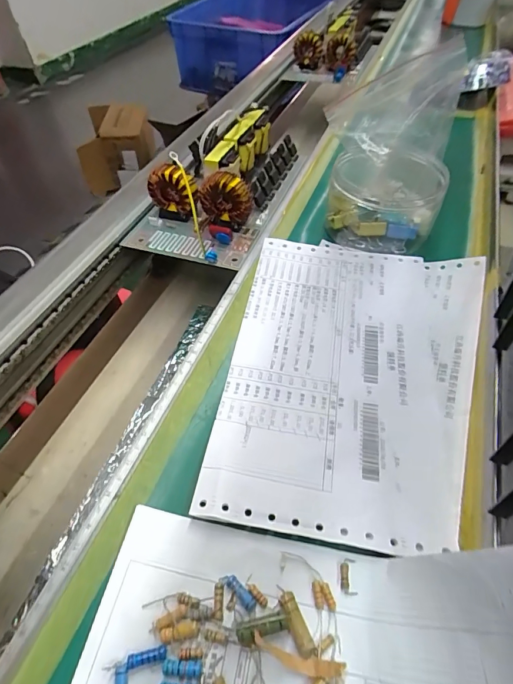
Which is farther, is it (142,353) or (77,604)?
(142,353)

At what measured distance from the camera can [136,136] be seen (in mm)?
1647

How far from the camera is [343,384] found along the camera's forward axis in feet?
0.868

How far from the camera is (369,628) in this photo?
180 mm

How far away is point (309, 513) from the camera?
20.8 centimetres

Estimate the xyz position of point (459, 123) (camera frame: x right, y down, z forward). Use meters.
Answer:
(0.262, -0.282, 0.503)

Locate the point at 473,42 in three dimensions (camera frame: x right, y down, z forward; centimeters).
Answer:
(44.3, -61.0, 79.6)

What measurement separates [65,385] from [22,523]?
138mm

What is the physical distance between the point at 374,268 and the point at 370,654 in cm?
26.0

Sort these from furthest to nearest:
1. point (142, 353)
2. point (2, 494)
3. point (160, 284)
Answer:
point (160, 284)
point (142, 353)
point (2, 494)

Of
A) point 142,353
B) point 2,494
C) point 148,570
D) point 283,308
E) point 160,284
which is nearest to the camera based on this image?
point 148,570

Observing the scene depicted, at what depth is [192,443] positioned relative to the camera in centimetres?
23.9

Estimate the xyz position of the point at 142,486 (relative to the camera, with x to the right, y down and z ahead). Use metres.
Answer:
(-0.064, 0.081, 0.220)

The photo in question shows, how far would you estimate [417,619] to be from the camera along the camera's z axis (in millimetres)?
172

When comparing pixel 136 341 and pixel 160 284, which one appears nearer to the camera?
pixel 136 341

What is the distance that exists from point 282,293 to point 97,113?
7.018ft

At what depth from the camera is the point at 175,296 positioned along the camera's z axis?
1.598 feet

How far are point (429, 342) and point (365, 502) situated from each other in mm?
133

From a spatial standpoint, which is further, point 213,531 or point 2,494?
point 2,494

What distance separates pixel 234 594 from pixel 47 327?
0.837 feet

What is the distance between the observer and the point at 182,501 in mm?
218

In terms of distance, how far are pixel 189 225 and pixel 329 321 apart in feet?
0.632

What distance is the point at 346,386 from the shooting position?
26.3 centimetres
